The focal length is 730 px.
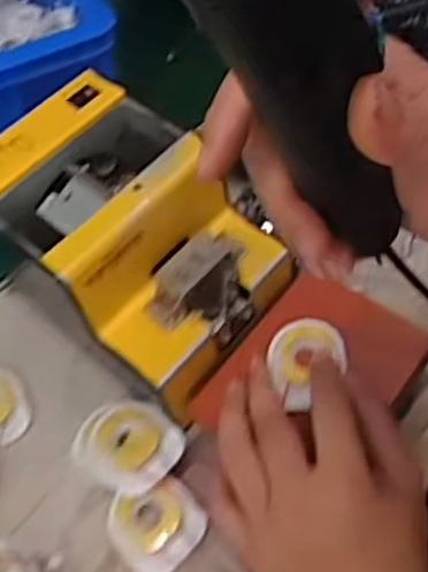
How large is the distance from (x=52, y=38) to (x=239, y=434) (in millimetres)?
351

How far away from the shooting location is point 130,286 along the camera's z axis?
47.5 centimetres

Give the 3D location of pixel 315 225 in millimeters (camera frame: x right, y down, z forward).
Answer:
(38, -23, 268)

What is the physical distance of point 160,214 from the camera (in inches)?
17.34

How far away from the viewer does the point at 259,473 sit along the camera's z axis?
0.420 meters

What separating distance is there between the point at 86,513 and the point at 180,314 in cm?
14.3

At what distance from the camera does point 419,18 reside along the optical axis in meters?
0.581

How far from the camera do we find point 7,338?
0.577 meters

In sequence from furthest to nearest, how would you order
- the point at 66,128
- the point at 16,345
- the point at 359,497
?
1. the point at 16,345
2. the point at 66,128
3. the point at 359,497

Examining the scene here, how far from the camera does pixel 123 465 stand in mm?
489

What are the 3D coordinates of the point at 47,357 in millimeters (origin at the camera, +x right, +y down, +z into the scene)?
(-119, 48, 566)

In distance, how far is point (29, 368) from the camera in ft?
1.850

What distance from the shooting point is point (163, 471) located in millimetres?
484

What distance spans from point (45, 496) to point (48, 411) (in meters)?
0.057

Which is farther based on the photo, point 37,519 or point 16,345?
point 16,345

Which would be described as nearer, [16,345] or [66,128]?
[66,128]

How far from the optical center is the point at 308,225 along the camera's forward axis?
0.267 meters

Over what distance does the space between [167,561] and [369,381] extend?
0.168 m

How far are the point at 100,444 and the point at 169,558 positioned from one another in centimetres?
8.1

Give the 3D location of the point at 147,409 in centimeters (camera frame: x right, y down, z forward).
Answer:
(-4.1, 7.8, 50.7)

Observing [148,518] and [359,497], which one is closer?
[359,497]

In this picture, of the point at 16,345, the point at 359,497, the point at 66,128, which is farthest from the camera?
the point at 16,345

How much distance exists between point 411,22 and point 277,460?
0.378 m
